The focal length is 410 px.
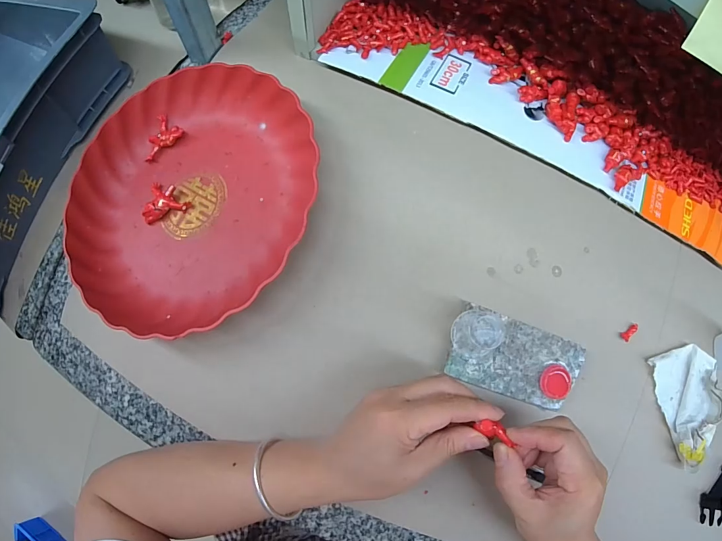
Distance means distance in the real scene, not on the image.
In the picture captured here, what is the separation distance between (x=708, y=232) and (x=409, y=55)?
393 millimetres

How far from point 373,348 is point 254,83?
0.26 metres

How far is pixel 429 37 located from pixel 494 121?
0.403ft

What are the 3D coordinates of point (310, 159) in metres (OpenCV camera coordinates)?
(-0.042, -0.088, 0.316)

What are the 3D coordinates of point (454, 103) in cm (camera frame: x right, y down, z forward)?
(8.7, -16.5, 36.6)

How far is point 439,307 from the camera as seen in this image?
0.33m

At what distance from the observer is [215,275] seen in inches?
13.60

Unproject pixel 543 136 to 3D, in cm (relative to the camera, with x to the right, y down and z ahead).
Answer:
(17.6, -13.7, 35.8)

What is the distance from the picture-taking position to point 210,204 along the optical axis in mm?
357

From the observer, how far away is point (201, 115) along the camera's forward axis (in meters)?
0.38

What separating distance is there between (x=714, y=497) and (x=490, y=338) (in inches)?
13.38

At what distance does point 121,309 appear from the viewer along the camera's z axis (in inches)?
12.76

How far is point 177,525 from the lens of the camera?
0.766 ft

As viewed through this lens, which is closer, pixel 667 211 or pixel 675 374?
pixel 675 374

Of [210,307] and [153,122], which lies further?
[153,122]

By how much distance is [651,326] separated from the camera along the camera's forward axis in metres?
0.33

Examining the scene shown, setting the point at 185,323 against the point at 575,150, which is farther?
the point at 575,150

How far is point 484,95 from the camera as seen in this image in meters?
0.37

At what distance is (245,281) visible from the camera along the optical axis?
13.30 inches

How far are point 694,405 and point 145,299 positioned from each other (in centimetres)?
55.0

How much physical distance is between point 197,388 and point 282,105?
0.26 metres
